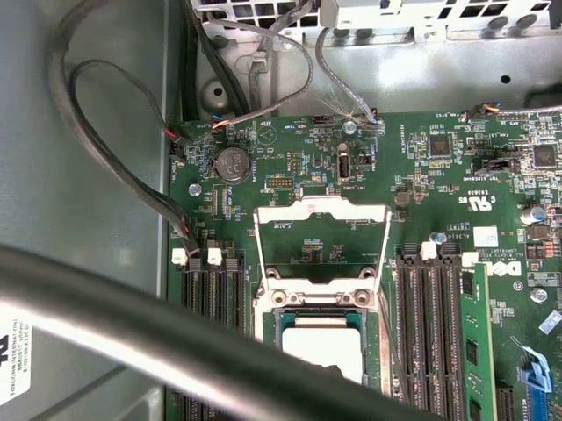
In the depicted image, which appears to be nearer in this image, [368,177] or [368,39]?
[368,177]

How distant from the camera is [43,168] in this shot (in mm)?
115

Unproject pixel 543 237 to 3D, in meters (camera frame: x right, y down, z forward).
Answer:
(0.144, 0.012, 0.189)

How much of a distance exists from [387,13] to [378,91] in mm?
93

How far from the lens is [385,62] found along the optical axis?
0.224 metres

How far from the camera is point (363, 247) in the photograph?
199 mm

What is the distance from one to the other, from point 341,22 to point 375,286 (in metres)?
0.124

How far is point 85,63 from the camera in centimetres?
12.9

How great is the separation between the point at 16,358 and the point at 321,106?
0.194 metres

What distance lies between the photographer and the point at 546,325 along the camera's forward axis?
18.6cm

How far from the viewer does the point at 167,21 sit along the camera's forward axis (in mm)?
216

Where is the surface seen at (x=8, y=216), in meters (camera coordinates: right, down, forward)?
(-0.080, 0.000, 0.101)

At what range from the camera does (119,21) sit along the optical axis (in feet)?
0.538

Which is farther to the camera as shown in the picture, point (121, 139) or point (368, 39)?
point (368, 39)

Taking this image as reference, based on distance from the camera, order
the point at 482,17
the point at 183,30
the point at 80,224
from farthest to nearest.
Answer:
the point at 183,30 → the point at 482,17 → the point at 80,224

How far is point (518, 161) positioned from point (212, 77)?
19.6 centimetres

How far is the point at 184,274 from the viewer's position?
0.663 ft

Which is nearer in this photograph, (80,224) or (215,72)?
(80,224)

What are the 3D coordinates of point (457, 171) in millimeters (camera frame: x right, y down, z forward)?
(101, -25, 199)

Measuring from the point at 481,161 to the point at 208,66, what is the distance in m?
0.183

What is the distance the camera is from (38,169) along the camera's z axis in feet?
0.369

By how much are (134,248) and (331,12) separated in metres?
0.142

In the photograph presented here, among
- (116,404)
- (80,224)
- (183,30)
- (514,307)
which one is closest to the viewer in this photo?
(80,224)
